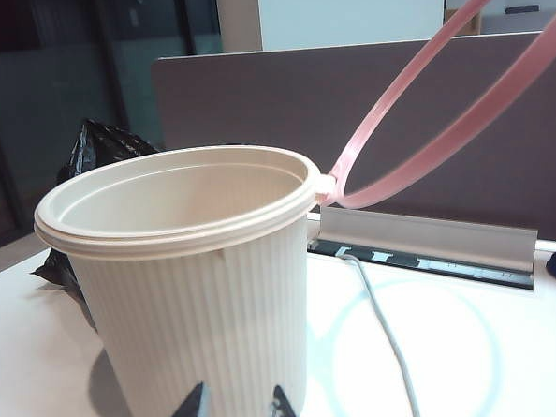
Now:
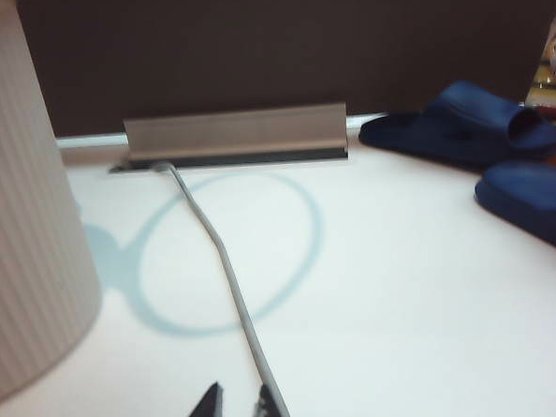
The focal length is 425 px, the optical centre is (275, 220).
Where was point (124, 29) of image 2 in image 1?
[339, 135]
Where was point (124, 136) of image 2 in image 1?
[318, 215]
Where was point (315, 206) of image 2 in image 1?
[495, 341]
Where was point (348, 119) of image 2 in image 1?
[537, 243]
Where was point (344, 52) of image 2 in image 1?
[546, 183]
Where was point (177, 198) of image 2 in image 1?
[362, 295]
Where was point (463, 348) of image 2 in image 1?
out of view
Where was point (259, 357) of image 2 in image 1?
out of view
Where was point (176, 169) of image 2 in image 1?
[361, 263]
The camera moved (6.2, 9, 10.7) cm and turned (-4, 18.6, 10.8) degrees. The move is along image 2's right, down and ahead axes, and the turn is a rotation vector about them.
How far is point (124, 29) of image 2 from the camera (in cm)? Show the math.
Match in image 1: (339, 135)
Lens distortion: small
Corrected for the turn = (339, 135) rotated by (4, -18.6, -10.8) degrees = (180, 105)
Shift in y = 105 - 29 = 76 px
Pixels from centre = 105 - 220 = -115 px
Depth = (focal length * move down - pixels from centre * move ahead) / shift = (425 * 9 - (-115) * 10.7) / 76 = (3825 - (-1230.5)) / 76 = 5055.5 / 76 = 66.5 cm
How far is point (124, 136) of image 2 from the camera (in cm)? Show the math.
Match in image 1: (318, 215)
Lens distortion: small
Corrected for the turn = (318, 215) rotated by (4, -18.6, -10.8) degrees = (174, 190)
Shift in y = 190 - 136 = 54 px
Pixels from centre = 190 - 220 = -30 px
Depth = (focal length * move down - pixels from centre * move ahead) / shift = (425 * 9 - (-30) * 10.7) / 54 = (3825 - (-321)) / 54 = 4146 / 54 = 76.8 cm
